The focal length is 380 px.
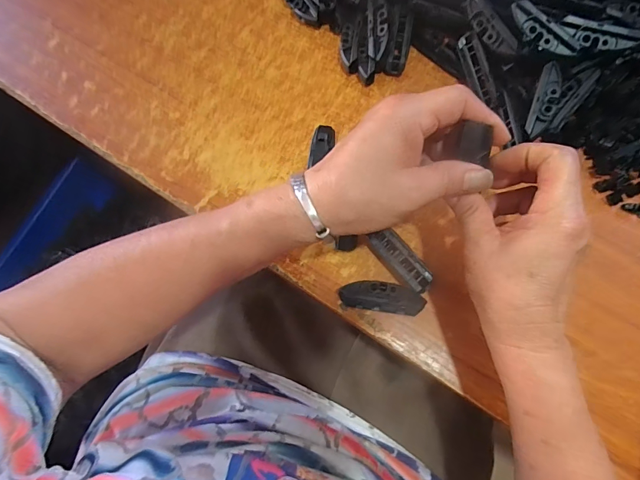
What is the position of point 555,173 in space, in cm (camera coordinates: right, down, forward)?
(14.0, -4.0, 21.9)

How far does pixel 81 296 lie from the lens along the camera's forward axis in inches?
9.72

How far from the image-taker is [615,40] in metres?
0.323

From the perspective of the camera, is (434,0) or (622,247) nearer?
(622,247)

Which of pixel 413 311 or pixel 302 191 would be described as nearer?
pixel 302 191

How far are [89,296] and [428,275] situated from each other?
0.804 ft

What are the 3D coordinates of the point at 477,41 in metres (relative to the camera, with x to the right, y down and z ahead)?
(0.152, -0.191, 0.358)

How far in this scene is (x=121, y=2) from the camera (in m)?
0.448

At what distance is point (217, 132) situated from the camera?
39.0 cm

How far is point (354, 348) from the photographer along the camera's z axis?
0.437 meters

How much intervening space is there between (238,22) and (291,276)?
293 mm

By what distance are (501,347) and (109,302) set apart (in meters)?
0.245

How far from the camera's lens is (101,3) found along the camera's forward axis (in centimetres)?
44.8

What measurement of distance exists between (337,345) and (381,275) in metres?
0.141

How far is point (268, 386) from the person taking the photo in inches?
15.34

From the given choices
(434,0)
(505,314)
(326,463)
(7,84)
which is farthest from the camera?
(7,84)

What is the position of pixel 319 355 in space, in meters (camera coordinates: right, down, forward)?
(0.000, 0.131, 0.432)

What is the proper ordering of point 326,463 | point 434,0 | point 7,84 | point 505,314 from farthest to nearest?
point 7,84
point 434,0
point 326,463
point 505,314

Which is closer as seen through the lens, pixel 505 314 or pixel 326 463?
pixel 505 314

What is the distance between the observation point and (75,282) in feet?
0.815

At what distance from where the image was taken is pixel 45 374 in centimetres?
23.5

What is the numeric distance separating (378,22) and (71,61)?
1.089ft

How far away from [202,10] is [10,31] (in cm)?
21.7
